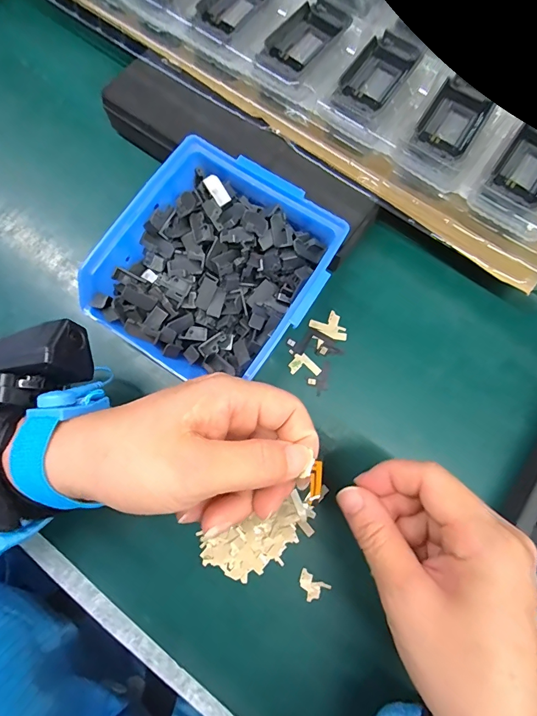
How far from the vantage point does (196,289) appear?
0.256 m

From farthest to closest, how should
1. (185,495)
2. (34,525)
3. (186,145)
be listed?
1. (186,145)
2. (34,525)
3. (185,495)

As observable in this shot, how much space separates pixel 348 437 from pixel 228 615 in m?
0.139

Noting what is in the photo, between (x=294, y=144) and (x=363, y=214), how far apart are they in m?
0.075

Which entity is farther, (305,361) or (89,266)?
(305,361)

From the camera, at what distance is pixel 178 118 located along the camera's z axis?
0.939 feet

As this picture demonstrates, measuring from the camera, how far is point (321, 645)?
0.246 metres

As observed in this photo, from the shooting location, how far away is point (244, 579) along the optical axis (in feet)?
0.831

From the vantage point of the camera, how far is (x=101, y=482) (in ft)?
0.521

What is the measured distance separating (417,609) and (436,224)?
0.228 metres

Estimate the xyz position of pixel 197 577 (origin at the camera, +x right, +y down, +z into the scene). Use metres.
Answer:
(-0.046, 0.143, 0.254)

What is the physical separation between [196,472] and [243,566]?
13.4cm

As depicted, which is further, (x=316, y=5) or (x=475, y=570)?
(x=316, y=5)

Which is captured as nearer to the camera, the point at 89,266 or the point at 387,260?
the point at 89,266

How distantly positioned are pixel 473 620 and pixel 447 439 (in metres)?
0.136

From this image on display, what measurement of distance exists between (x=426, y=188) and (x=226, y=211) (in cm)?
13.4

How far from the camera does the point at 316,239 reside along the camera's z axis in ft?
0.819

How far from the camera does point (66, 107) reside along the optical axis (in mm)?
322

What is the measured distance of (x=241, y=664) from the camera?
24.6 cm

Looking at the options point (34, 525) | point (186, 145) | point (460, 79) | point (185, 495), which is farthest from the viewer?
point (460, 79)

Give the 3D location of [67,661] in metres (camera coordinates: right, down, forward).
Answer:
(-0.122, 0.184, 0.236)

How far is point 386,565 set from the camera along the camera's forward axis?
175mm

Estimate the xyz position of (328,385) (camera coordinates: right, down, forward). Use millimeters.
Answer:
(43, 20, 278)
